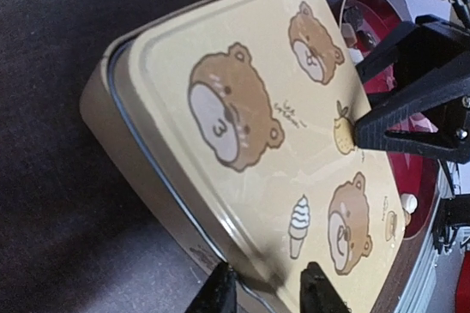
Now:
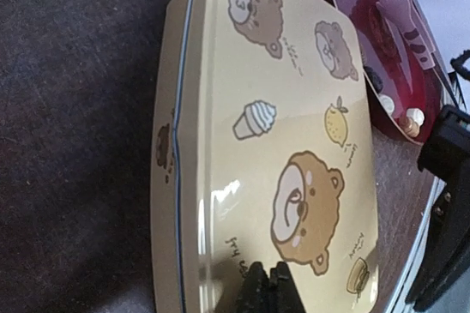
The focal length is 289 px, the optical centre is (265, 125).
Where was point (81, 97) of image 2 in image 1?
[40, 227]
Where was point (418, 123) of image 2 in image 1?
[409, 212]
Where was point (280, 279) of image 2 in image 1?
on the gripper
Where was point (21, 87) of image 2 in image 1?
out of view
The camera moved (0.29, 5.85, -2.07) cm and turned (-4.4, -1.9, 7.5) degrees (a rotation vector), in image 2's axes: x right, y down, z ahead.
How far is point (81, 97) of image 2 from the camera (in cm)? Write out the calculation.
In image 1: (40, 227)
Lens distortion: too large to triangulate
Depth by eye ≈ 11.4 cm
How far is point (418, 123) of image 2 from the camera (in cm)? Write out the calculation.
In image 1: (409, 212)
Lens distortion: too large to triangulate
Depth by eye ≈ 32.8 cm
